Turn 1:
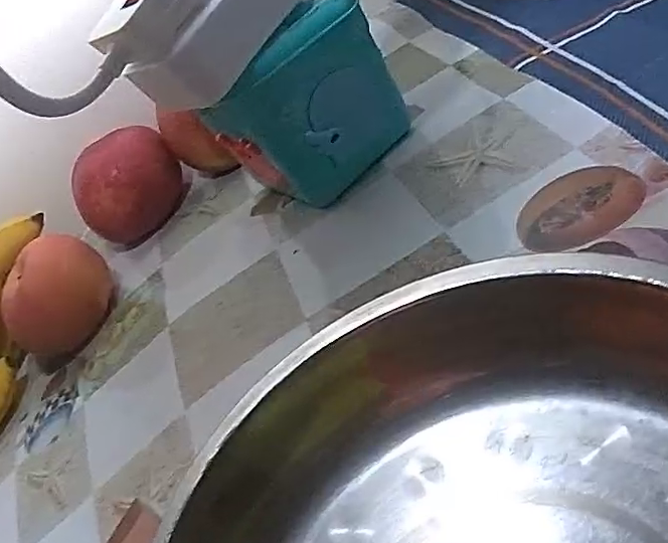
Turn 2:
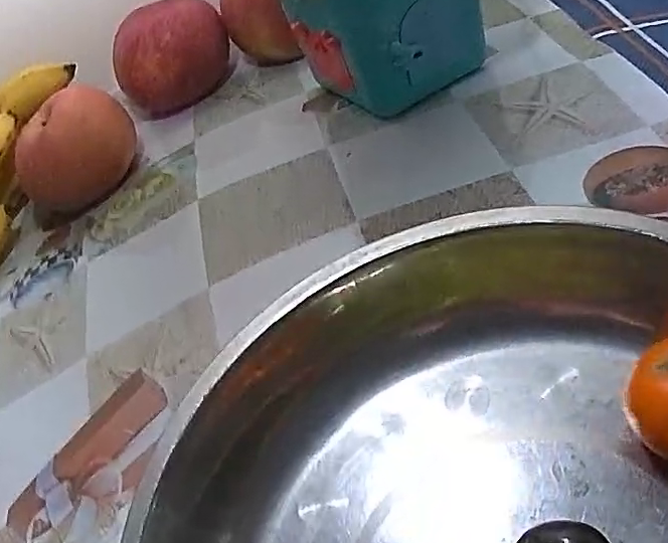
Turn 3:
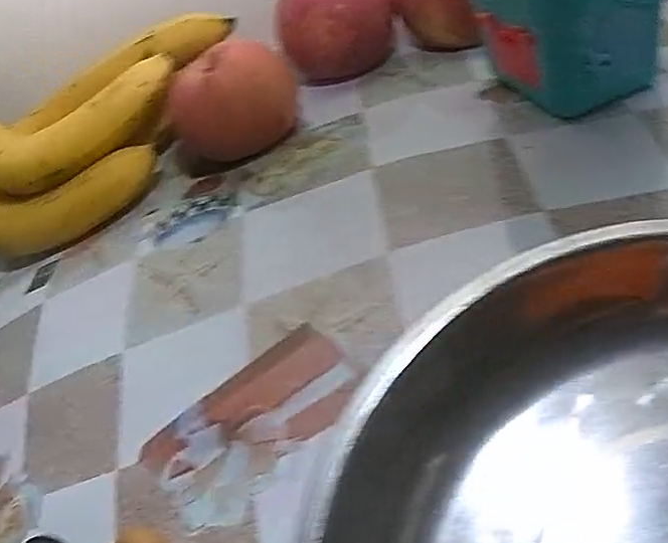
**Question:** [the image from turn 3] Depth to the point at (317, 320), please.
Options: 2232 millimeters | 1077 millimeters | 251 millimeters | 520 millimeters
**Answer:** 251 millimeters

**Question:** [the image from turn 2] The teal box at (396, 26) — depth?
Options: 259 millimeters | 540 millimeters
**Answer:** 259 millimeters

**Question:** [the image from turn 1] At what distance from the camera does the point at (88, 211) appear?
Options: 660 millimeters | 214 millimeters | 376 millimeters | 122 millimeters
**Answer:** 376 millimeters

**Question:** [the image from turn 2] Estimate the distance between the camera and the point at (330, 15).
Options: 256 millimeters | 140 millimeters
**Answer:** 256 millimeters

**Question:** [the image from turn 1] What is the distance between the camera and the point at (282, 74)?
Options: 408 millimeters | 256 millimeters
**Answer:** 256 millimeters

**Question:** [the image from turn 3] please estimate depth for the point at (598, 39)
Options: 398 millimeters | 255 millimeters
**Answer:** 255 millimeters

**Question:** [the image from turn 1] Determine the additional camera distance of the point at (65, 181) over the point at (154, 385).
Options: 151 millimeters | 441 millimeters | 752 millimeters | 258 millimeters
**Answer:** 151 millimeters

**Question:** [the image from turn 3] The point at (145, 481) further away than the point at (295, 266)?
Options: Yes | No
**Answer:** No

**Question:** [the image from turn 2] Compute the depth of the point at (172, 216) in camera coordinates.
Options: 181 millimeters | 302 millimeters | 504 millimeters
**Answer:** 302 millimeters

